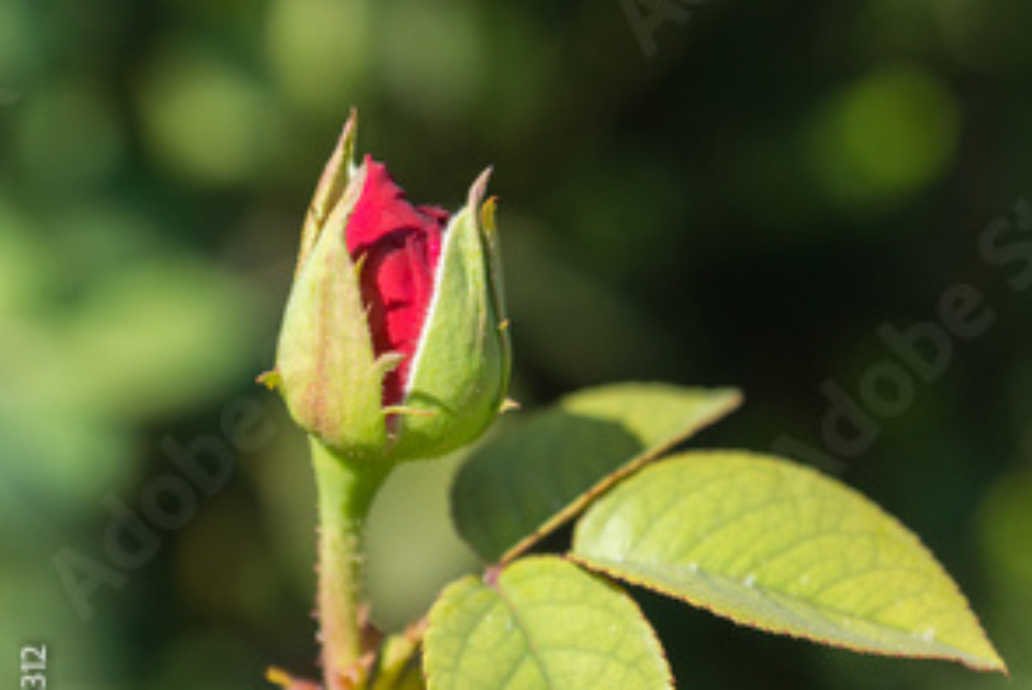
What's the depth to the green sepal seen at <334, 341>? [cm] Its depth is about 21.6 centimetres.
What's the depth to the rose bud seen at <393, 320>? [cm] Its depth is about 22.0 centimetres.
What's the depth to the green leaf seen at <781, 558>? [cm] Its depth is about 23.7 centimetres.
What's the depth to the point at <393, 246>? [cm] Its depth is about 22.0 centimetres.
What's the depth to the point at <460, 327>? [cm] Its depth is about 21.8 centimetres.
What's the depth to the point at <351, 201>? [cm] Its depth is about 21.6 centimetres.
